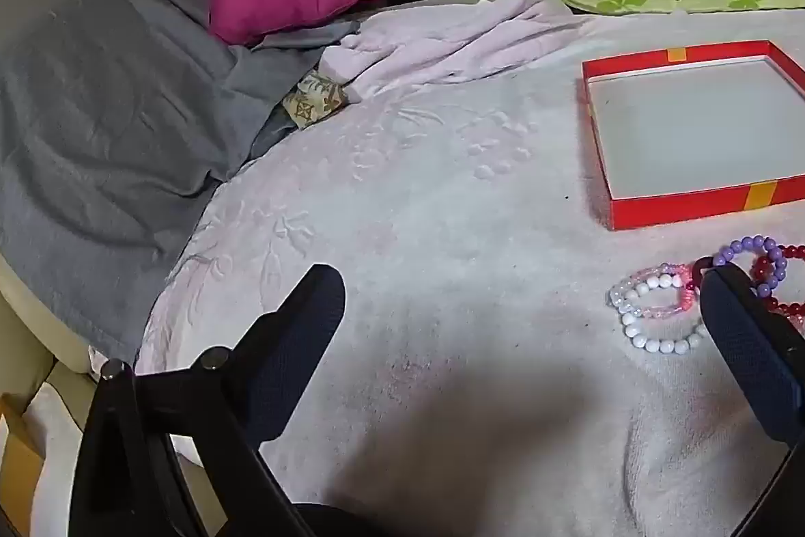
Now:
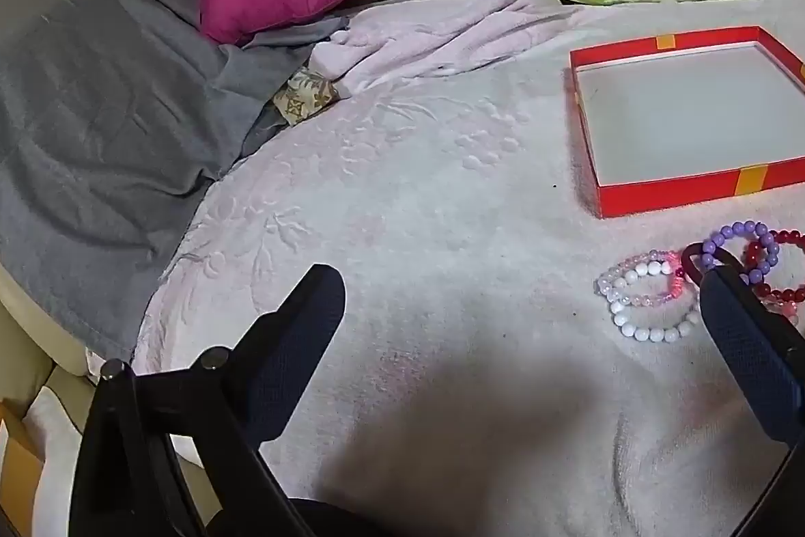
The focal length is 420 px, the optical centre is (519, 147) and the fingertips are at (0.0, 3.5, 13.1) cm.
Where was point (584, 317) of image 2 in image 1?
[595, 328]
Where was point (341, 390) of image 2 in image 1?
[351, 397]
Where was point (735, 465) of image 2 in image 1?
[740, 474]
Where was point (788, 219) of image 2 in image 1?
[796, 234]
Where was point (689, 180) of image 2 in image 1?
[700, 194]
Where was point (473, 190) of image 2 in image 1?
[484, 199]
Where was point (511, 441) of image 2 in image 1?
[515, 447]
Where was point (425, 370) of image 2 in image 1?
[436, 379]
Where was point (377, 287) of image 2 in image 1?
[388, 296]
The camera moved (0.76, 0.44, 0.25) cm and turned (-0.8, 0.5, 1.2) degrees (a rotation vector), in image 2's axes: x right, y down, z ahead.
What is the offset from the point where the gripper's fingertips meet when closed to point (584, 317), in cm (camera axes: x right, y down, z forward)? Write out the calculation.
In image 1: (595, 328)
Lens distortion: too large to triangulate
Depth ≈ 25.6 cm
Right of the camera ≈ 4.3 cm
Down from the camera ≈ 11.1 cm
Offset = (right, down, depth) - fingertips = (4.3, 11.1, 25.6) - (0.0, 3.5, 13.1) = (4.3, 7.6, 12.5) cm
Would closing now pinch that exact spot? no
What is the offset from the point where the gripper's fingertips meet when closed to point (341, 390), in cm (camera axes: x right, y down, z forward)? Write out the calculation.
In image 1: (351, 397)
Lens distortion: too large to triangulate
Depth ≈ 23.6 cm
Right of the camera ≈ -12.3 cm
Down from the camera ≈ 16.8 cm
Offset = (right, down, depth) - fingertips = (-12.3, 16.8, 23.6) - (0.0, 3.5, 13.1) = (-12.3, 13.3, 10.5) cm
Would closing now pinch that exact spot? no
